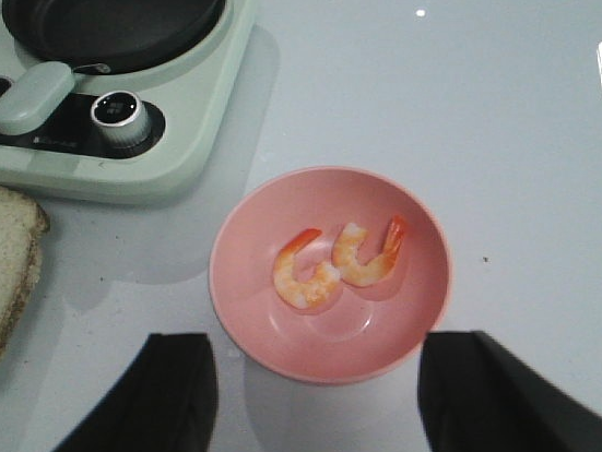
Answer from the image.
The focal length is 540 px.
Estimate depth: the surface at [511, 169].
397mm
How far back from the lens is the surface at [24, 23]?
407mm
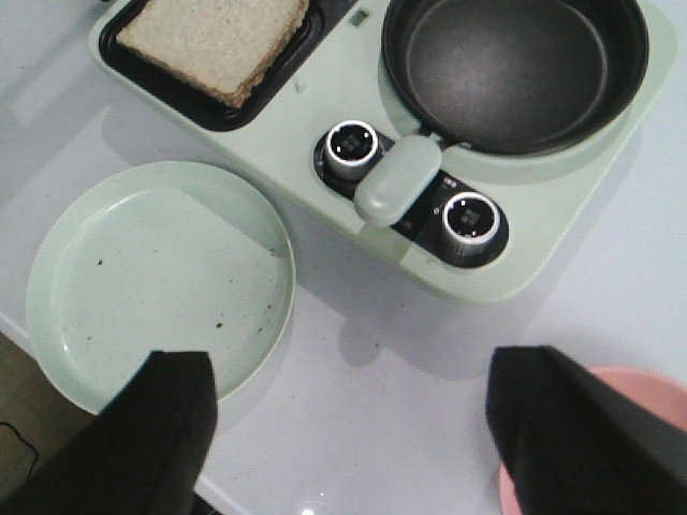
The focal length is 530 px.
Estimate depth: the surface at [324, 282].
377mm
How far back from the lens is the surface at [424, 387]?
352mm
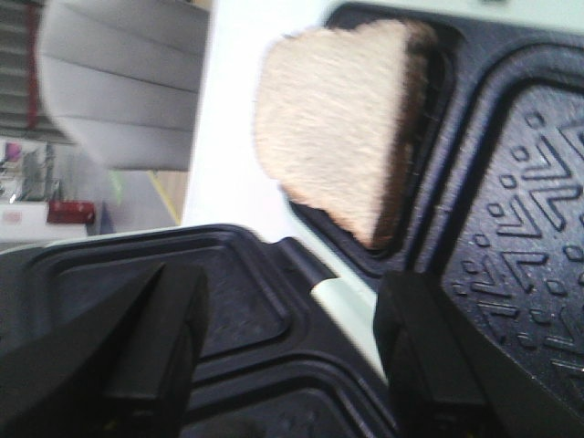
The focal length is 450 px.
Estimate depth: the surface at [133, 257].
273mm
How far back from the lens is the surface at [345, 394]?
202mm
